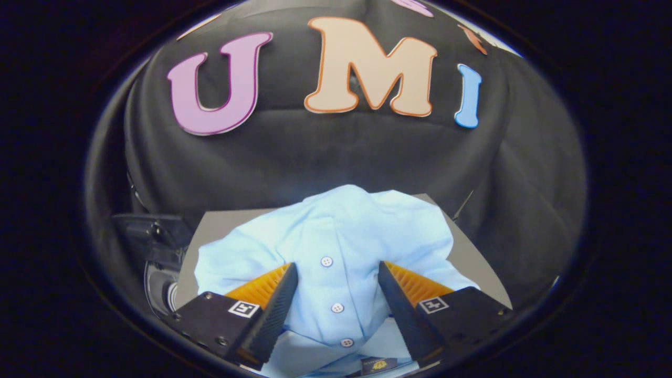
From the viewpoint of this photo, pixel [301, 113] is 0.381 metres away.
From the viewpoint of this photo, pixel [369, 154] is 0.502 metres away.
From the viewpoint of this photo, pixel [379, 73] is 0.324 metres away.
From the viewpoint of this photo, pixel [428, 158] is 0.558 metres away.
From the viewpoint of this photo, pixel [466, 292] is 0.061 metres away.
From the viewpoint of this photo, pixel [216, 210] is 0.534 metres away.
